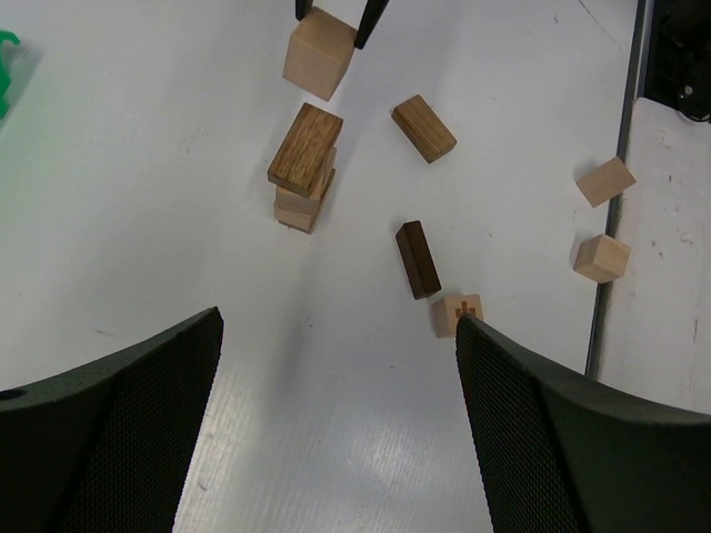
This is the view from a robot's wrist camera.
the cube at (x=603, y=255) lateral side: right
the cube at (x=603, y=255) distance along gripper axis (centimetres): 16.7
